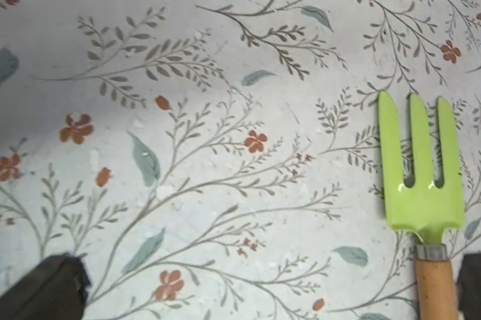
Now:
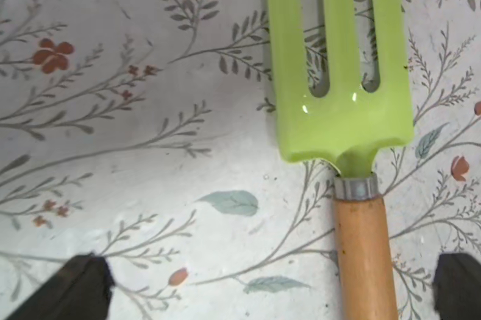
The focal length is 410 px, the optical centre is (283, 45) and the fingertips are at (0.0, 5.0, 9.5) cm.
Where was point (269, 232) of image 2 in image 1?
[374, 280]
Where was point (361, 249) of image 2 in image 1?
[439, 295]
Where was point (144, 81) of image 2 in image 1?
[304, 164]
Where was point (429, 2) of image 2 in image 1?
[471, 131]
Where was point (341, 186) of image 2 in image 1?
[422, 250]
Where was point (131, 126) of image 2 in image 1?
[296, 193]
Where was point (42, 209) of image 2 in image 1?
[242, 244]
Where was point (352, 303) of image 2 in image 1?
out of view
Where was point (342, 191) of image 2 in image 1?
[424, 254]
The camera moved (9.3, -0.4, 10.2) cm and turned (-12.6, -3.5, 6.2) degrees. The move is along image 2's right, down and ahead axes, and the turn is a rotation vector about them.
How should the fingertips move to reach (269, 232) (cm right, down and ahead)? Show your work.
In image 1: (374, 280)
Lens distortion: small
With the camera's turn undone = (374, 280) rotated by (12.6, 3.5, -6.2) degrees = (410, 164)
Parallax in x = 410 - 269 = 141 px
Pixels from centre = 410 - 283 = 127 px
Depth = (focal length * move right - pixels from centre * move ahead) / parallax = (410 * 9.3 - 127 * 10.2) / 141 = (3813 - 1295.4) / 141 = 2517.6 / 141 = 17.9 cm
Right of the camera ~ -0.6 cm
Down from the camera ~ 7.6 cm
From the fingertips = (right, down, depth) - fingertips = (-0.6, 7.6, 17.9) - (0.0, 5.0, 9.5) = (-0.6, 2.6, 8.4) cm
If I closed now, would that point be between the fingertips? no
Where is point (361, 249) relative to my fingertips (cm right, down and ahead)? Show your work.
In image 1: (439, 295)
Lens distortion: small
With the camera's turn undone = (439, 295) rotated by (12.6, 3.5, -6.2) degrees = (472, 172)
Parallax in x = 472 - 361 = 111 px
Pixels from centre = 472 - 283 = 189 px
Depth = (focal length * move right - pixels from centre * move ahead) / parallax = (410 * 9.3 - 189 * 10.2) / 111 = (3813 - 1927.8) / 111 = 1885.2 / 111 = 17.0 cm
Right of the camera ~ 3.3 cm
Down from the camera ~ 7.9 cm
From the fingertips = (right, down, depth) - fingertips = (3.3, 7.9, 17.0) - (0.0, 5.0, 9.5) = (3.3, 2.9, 7.5) cm
If I closed now, would that point be between the fingertips? no
